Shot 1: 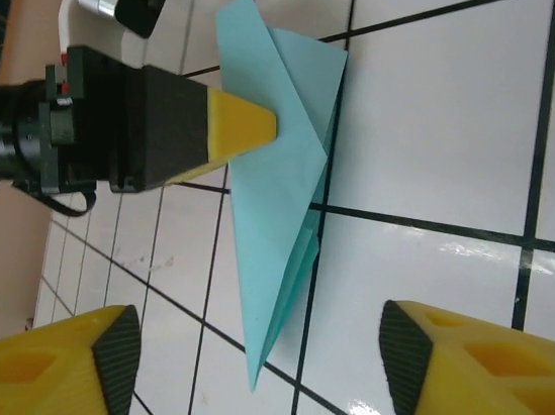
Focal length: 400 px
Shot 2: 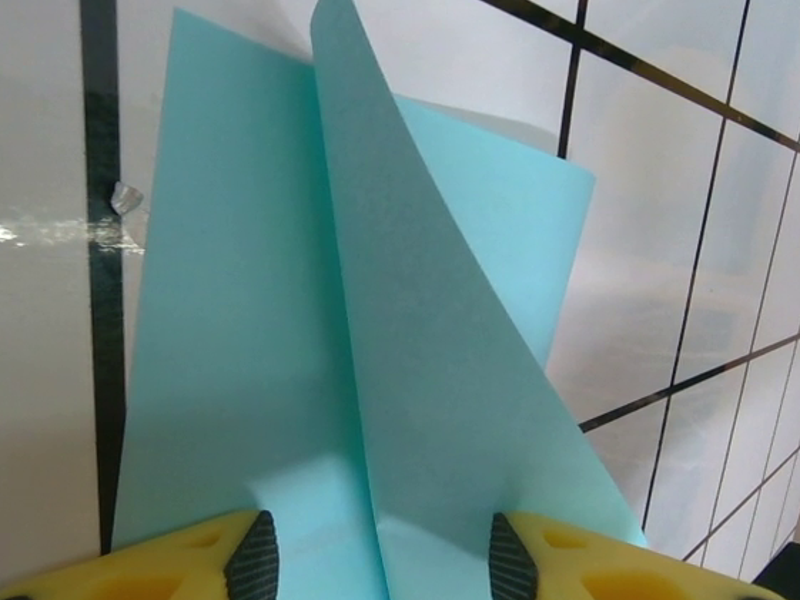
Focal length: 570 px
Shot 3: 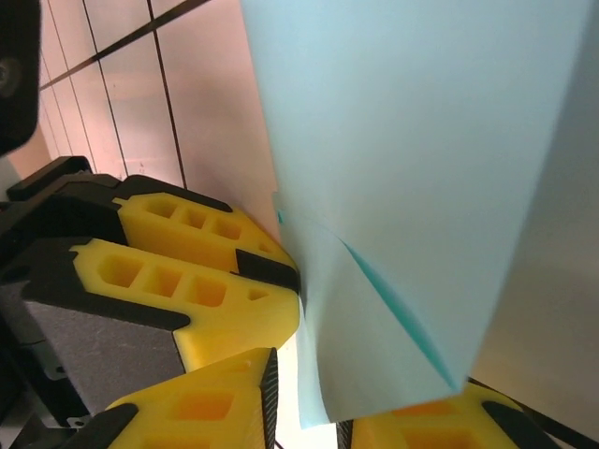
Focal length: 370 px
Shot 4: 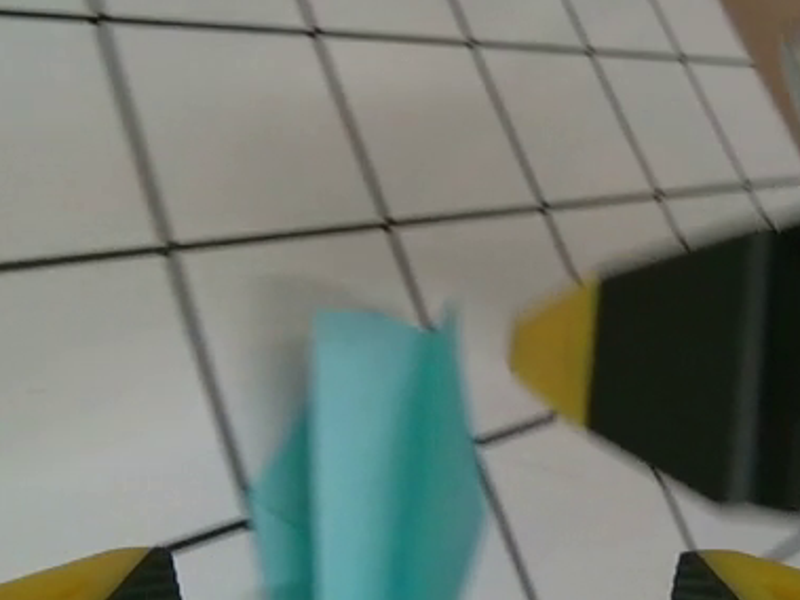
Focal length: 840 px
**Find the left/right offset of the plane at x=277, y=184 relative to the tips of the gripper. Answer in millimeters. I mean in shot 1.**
My estimate is 11 mm right.

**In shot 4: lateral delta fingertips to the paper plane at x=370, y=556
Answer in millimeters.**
Probably 16 mm left.

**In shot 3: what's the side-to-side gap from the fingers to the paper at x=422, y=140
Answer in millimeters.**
My estimate is 23 mm right.

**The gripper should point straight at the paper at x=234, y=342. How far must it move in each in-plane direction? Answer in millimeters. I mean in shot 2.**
Shift 22 mm left and 34 mm up.

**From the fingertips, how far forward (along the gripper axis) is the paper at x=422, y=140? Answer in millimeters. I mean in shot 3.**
9 mm.

